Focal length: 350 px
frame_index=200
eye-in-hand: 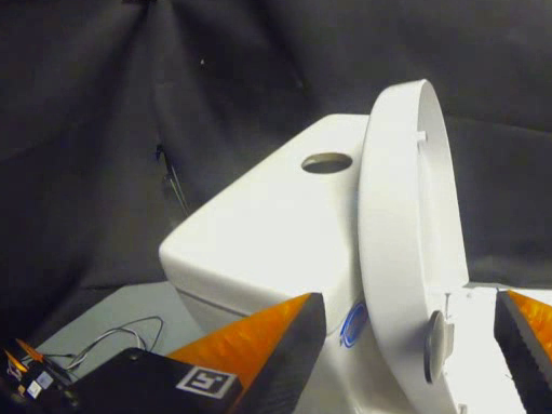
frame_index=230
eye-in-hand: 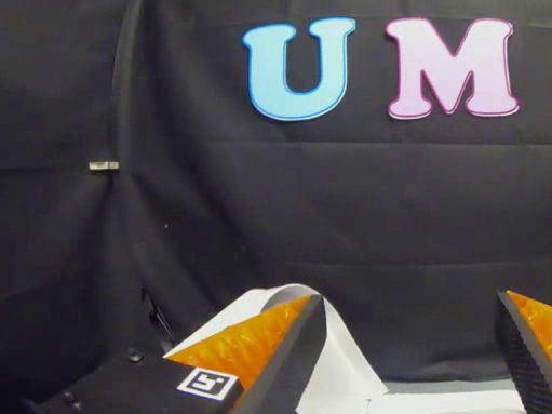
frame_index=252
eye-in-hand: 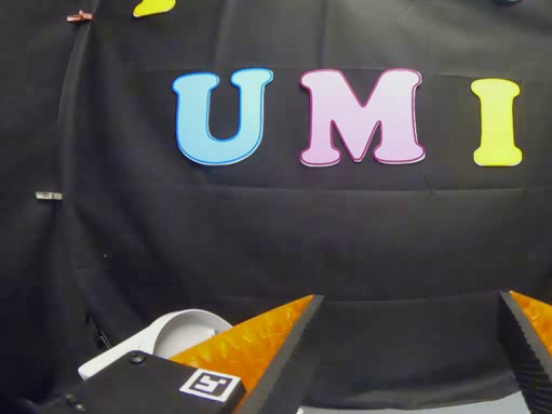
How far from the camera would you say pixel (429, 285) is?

About 988 millimeters from the camera.

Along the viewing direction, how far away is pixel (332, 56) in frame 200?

Pixel (332, 56) in frame 200 sits about 792 millimeters away.

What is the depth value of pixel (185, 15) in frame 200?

877 millimeters.

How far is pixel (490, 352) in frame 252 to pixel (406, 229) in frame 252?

They're about 689 millimeters apart.

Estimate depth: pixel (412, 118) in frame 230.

Pixel (412, 118) in frame 230 sits about 834 millimeters away.

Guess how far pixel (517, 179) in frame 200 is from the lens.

Depth: 813 millimeters.

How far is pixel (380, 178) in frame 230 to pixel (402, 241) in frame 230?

Estimated: 224 millimeters.

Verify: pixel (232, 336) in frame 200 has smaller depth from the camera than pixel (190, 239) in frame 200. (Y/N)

Y

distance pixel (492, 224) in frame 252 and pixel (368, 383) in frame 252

Around 827 millimeters, point to point.

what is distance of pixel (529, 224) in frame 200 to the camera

Roughly 896 millimeters.

